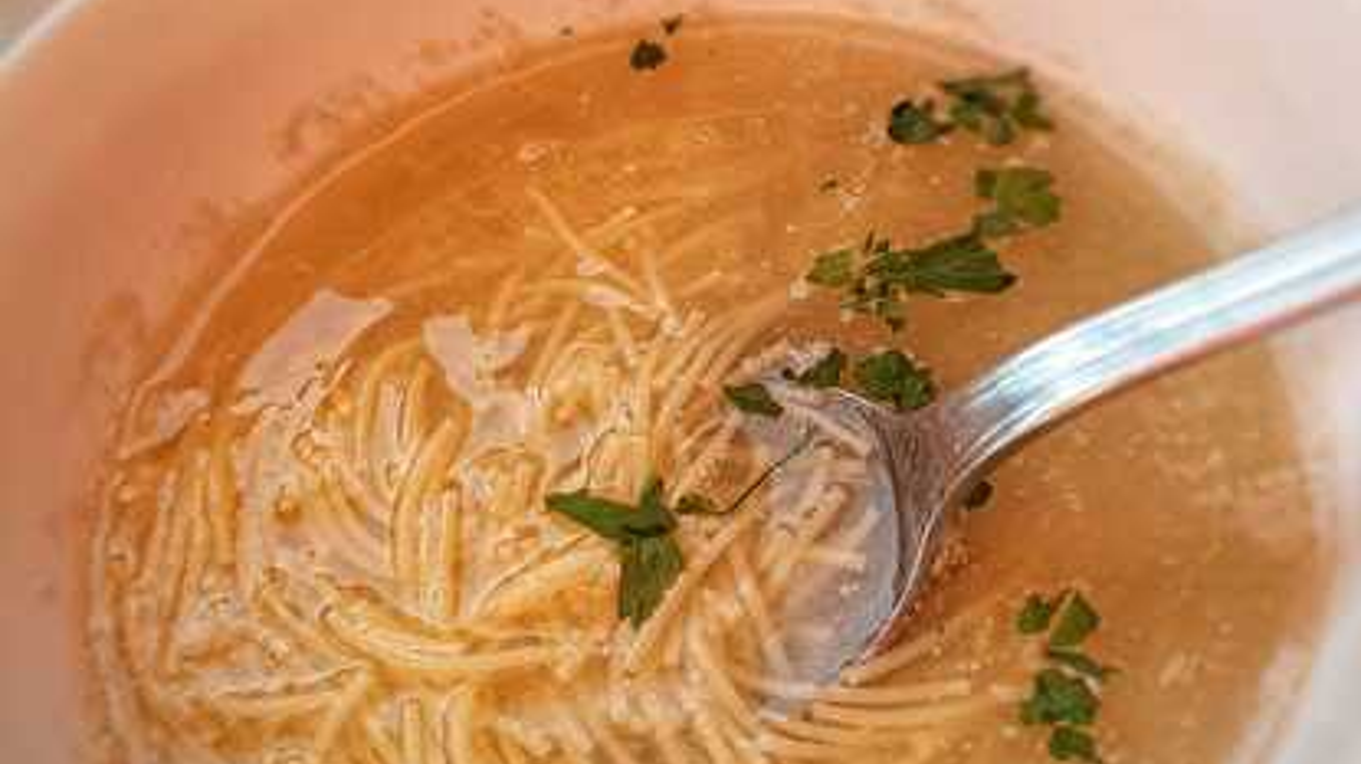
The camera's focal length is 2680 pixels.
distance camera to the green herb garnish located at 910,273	294 mm
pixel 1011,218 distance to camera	298 mm
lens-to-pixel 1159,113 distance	294 mm
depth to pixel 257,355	302 mm
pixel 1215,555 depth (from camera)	270 mm
